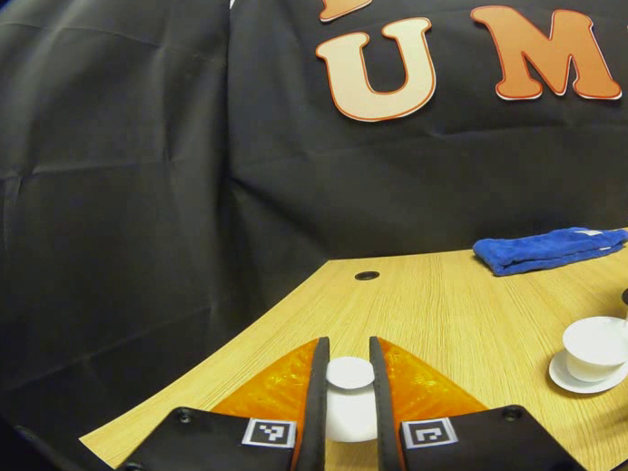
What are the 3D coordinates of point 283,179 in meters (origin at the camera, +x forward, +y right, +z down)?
(0.810, -0.089, -0.181)

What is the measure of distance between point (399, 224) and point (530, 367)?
1.829 feet

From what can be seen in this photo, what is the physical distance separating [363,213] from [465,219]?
273 mm

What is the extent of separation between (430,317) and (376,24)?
2.633 feet

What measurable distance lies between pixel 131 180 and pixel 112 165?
53 millimetres

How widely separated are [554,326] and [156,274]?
69.7 centimetres

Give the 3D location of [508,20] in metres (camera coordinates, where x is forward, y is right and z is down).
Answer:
(0.388, 0.455, -0.589)

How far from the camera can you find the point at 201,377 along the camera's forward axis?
31.9 centimetres

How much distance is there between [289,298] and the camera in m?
0.61

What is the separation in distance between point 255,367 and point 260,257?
1.881ft

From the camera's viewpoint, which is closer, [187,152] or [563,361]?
[563,361]

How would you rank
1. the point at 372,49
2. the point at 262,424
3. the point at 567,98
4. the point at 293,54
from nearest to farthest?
the point at 262,424 → the point at 567,98 → the point at 372,49 → the point at 293,54

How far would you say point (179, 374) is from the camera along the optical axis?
1.790ft

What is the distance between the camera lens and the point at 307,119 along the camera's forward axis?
2.442 ft

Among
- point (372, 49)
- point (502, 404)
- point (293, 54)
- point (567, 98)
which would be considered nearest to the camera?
point (502, 404)

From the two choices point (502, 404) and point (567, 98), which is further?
point (567, 98)

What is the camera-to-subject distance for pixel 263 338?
0.43 metres

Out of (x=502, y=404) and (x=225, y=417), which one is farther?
(x=502, y=404)

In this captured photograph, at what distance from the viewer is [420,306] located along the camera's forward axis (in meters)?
0.47

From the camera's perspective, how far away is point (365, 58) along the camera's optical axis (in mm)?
619

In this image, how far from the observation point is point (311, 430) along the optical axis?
7.4 cm

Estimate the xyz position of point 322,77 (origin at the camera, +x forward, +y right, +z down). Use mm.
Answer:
(688, 13, -489)

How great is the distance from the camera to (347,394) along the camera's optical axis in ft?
0.34
